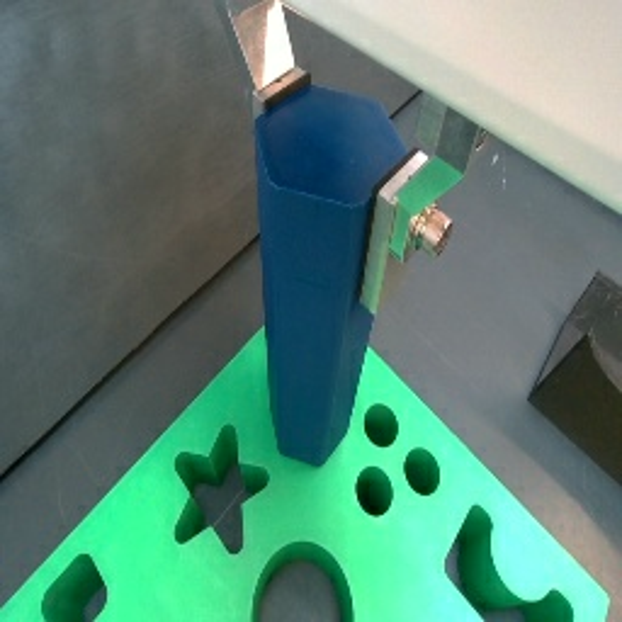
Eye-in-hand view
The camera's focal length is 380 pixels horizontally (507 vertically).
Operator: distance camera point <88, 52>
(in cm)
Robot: Close to 28 cm.
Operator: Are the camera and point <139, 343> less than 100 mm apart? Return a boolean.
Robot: False
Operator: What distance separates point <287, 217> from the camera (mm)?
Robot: Maybe 113 mm.
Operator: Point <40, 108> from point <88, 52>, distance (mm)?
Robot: About 47 mm, straight-line.
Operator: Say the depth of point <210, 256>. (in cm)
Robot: Approximately 35 cm.
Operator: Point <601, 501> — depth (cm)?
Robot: Maybe 28 cm.
